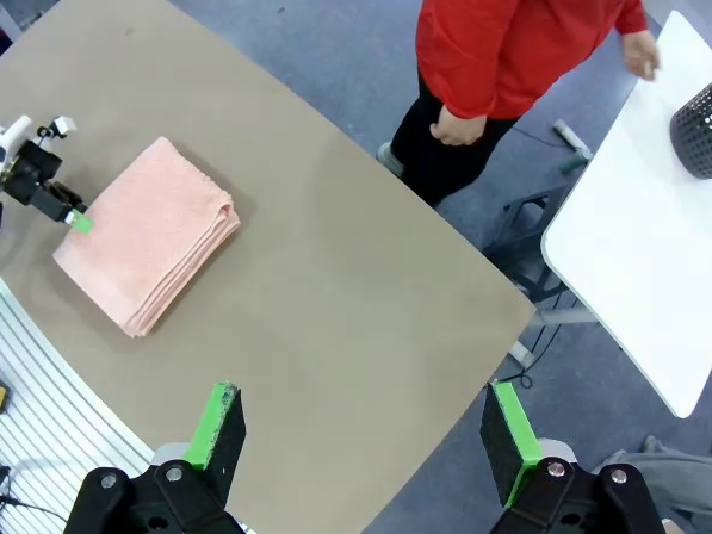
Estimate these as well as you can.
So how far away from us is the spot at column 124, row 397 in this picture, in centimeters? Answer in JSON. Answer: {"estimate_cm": 59.6}
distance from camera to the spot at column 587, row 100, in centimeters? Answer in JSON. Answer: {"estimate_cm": 193.1}
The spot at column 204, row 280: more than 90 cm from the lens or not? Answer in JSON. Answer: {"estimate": false}
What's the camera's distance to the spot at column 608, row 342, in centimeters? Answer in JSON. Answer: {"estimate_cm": 174.5}
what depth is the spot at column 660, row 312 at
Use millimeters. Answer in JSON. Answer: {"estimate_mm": 792}
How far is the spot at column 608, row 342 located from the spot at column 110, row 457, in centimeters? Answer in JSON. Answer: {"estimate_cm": 196.1}
